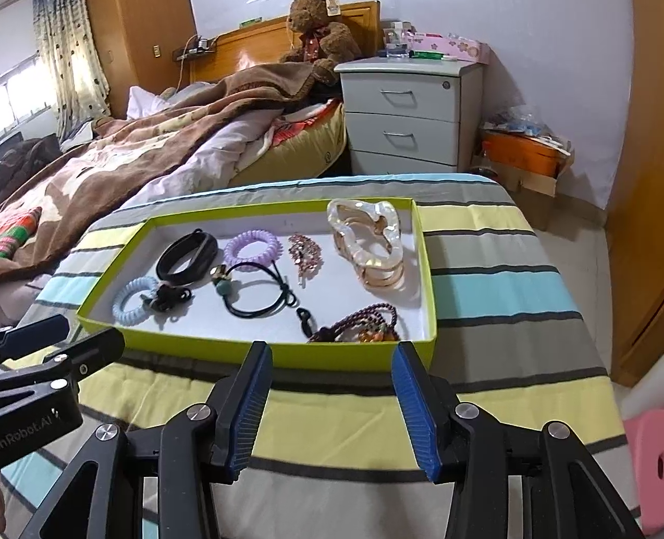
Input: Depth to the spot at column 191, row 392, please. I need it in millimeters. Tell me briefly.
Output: The depth of the spot at column 191, row 392 is 187 mm.
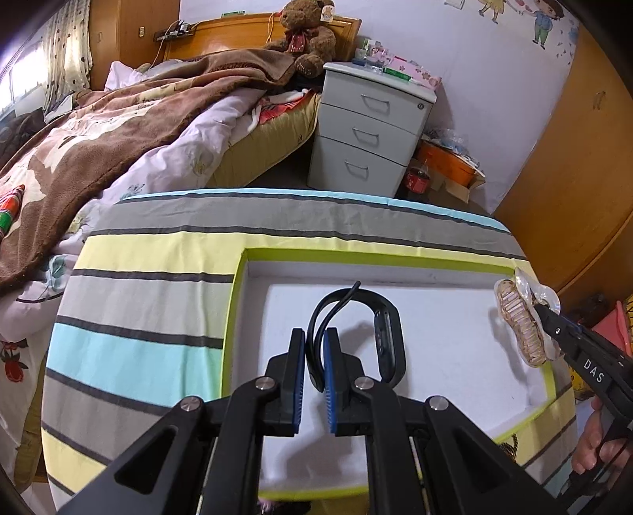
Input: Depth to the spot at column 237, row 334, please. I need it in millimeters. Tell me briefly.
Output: The depth of the spot at column 237, row 334 is 144 mm.
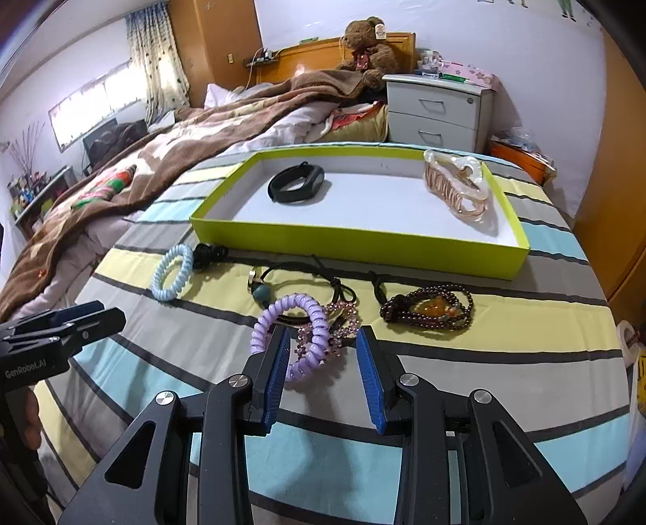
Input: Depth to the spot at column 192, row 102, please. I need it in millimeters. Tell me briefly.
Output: The depth of the spot at column 192, row 102 is 1892 mm.
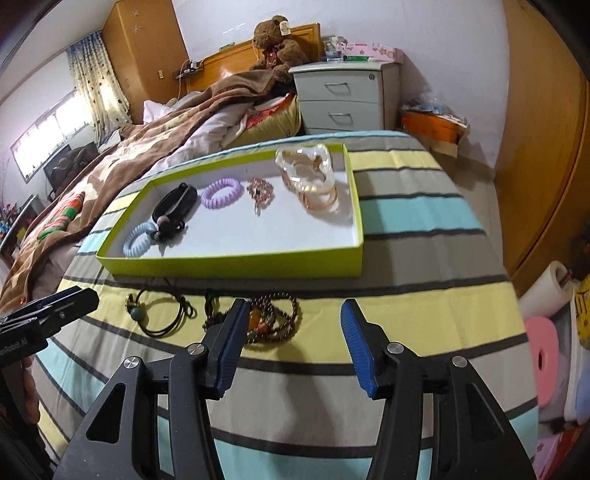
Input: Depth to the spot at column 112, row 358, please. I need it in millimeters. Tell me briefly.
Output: The depth of the spot at column 112, row 358 is 139 mm.
